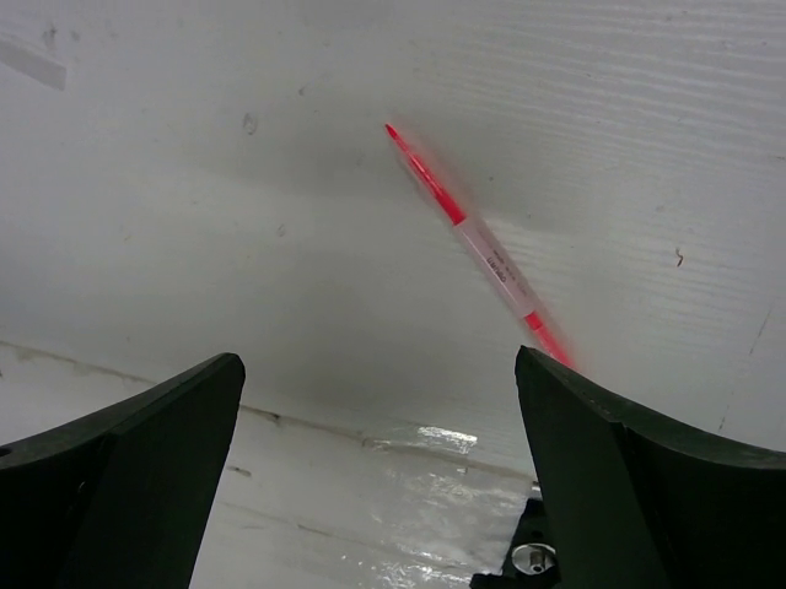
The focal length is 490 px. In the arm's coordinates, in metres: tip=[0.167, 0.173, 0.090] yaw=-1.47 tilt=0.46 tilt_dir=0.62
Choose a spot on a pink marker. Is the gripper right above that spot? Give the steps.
Pink marker: at (473, 232)
Spot straight below the gripper: (421, 269)
Error right in the image ≈ 0.021 m
Error up in the image ≈ 0.018 m
Image right, in the arm's axes = (cos(yaw), sin(yaw)) = (cos(-1.47), sin(-1.47)) = (0.101, -0.995)
Image up, in the arm's axes = (-sin(yaw), cos(yaw)) = (0.995, 0.101)
Move = error right · image right + error up · image up = 0.021 · (0.101, -0.995) + 0.018 · (0.995, 0.101) = (0.020, -0.019) m
Goal = tip + move = (0.167, 0.173) + (0.020, -0.019) = (0.187, 0.154) m
Distance to move = √(0.020² + (-0.019)²) = 0.028 m
Lined up (within 0.02 m)? 0.028 ≥ 0.02, so no
